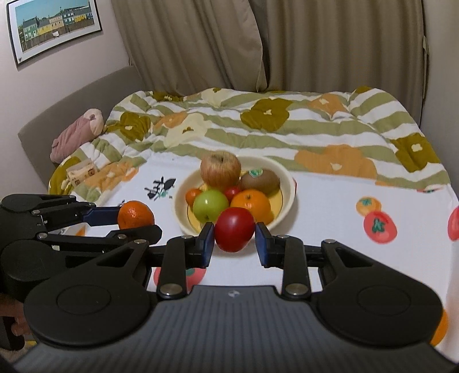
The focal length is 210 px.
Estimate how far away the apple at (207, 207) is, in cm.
30.9
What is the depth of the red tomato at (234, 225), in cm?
14.9
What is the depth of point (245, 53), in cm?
107.9
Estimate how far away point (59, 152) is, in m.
0.914
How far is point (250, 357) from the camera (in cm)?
3.2
